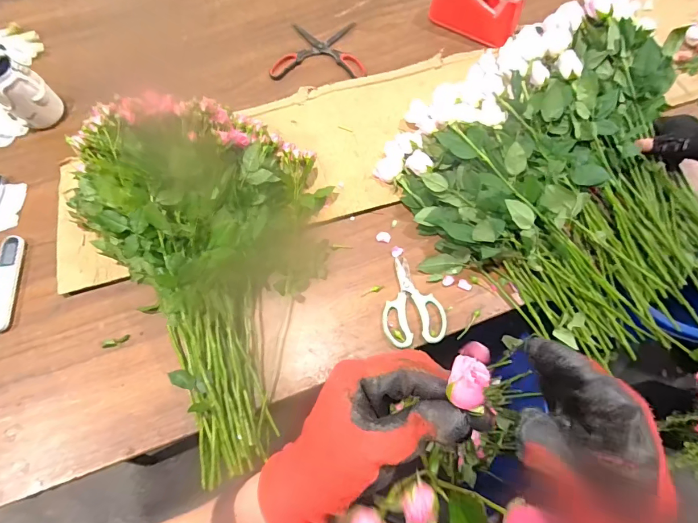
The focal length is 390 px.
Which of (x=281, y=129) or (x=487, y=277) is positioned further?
(x=281, y=129)

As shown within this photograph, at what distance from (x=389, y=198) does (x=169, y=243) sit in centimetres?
40.3

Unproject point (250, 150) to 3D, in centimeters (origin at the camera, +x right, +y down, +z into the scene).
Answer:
(-17.1, -19.1, 66.5)

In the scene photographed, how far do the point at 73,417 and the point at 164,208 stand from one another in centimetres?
38.0

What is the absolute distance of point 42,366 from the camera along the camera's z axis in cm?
65.6

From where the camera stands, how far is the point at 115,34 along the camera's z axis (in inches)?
39.47

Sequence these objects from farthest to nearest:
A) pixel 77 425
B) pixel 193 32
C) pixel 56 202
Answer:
pixel 193 32
pixel 56 202
pixel 77 425

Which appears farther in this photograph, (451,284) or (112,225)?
(451,284)

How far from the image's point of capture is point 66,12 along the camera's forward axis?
106.9cm

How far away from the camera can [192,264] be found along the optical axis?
0.575 m

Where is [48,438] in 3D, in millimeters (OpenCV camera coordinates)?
(-486, 286, 625)

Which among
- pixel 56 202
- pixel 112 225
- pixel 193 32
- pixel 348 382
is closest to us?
pixel 348 382

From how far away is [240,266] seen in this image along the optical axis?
2.046 feet

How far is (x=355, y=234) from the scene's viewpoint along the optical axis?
71.8 centimetres

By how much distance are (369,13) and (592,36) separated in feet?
1.762

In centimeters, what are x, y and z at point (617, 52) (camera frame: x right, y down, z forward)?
(50.8, -39.6, 72.7)

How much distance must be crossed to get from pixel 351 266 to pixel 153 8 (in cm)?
93.1

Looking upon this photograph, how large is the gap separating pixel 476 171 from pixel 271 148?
38.9 cm

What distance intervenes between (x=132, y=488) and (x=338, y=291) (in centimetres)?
112.6

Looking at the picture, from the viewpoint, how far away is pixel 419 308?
0.658 m

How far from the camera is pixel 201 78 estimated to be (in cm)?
87.6

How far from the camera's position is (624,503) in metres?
0.199

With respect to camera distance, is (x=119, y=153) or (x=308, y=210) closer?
(x=119, y=153)
